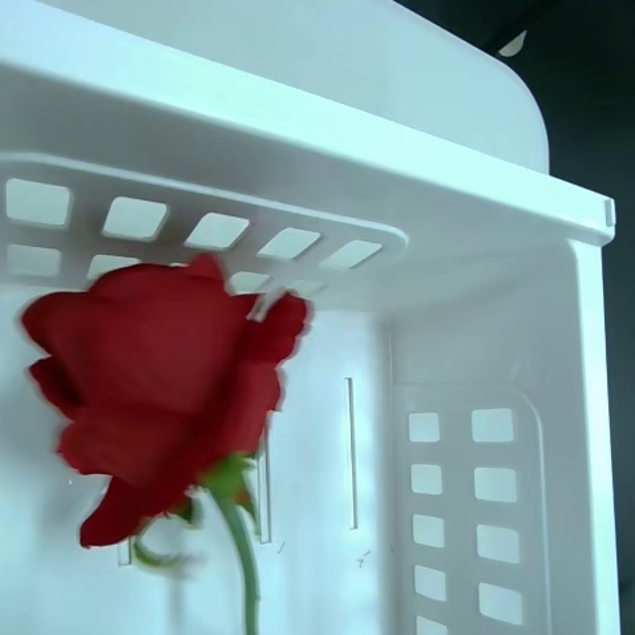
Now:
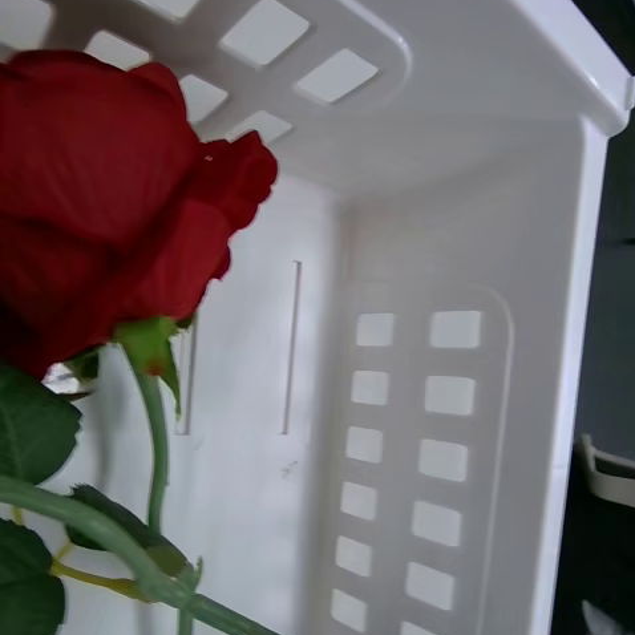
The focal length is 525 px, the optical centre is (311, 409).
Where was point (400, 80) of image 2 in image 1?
[402, 247]
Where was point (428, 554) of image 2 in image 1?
[497, 632]
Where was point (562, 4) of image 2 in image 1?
[522, 177]
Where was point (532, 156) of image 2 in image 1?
[532, 274]
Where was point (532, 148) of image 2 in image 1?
[531, 267]
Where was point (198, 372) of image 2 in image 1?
[274, 487]
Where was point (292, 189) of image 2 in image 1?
[336, 319]
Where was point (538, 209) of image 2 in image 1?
[546, 318]
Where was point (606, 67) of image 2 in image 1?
[578, 203]
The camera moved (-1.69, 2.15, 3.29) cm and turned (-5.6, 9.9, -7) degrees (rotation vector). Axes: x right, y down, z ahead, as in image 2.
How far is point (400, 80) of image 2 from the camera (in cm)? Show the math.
In image 1: (402, 247)
Lens distortion: small
Corrected for the turn = (402, 247) rotated by (5.6, -9.9, 7) degrees = (335, 200)
Parallax in y = 200 − 80 = 120 px
Pixels from centre = 200 − 409 = -209 px
Depth = (focal length × move down − pixels from centre × move ahead) / parallax = (525 × 2.15 − (-209) × 3.29) / 120 = (1128.75 − (-687.61)) / 120 = 1816.36 / 120 = 15.1 cm
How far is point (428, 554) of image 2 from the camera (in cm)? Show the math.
In image 1: (497, 632)
Lens distortion: small
Corrected for the turn = (497, 632) rotated by (5.6, -9.9, 7) degrees = (372, 580)
Parallax in x = 372 − 428 = -56 px
Pixels from centre = 372 − 311 = 61 px
Depth = (focal length × move right − pixels from centre × move ahead) / parallax = (525 × (-1.69) − 61 × 3.29) / (-56) = (-887.25 − 200.69) / (-56) = -1087.94 / (-56) = 19.4 cm
